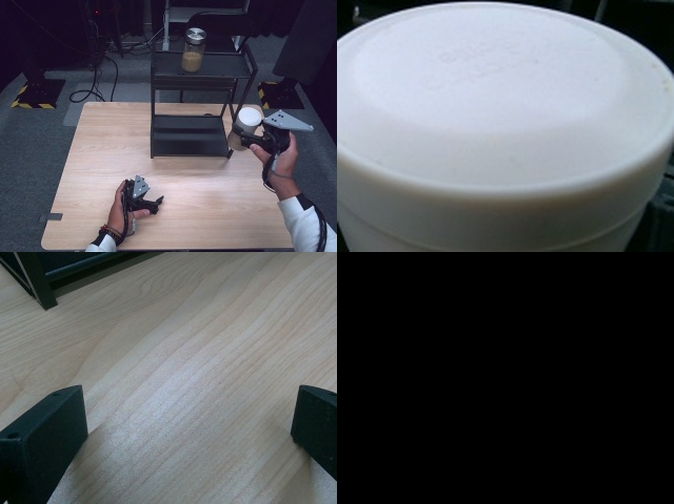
Camera-to-white-lidded jar at (491, 184) range? Answer: 4.9cm.
Guess how far pixel (517, 41) is from the lens. Answer: 7.6cm.
how far is pixel (579, 92) from the white-lidded jar at (491, 184) in real life Answer: 2.4cm.
How far would I have to move to get from pixel (422, 71) to pixel (588, 4) in a straight line? Answer: 235.2cm.
If you stretched a string from pixel (435, 41) straight to pixel (517, 41), how long would it be? Answer: 1.6cm.
What's the straight distance from pixel (510, 11) over to pixel (508, 27)? Answer: 0.8cm.
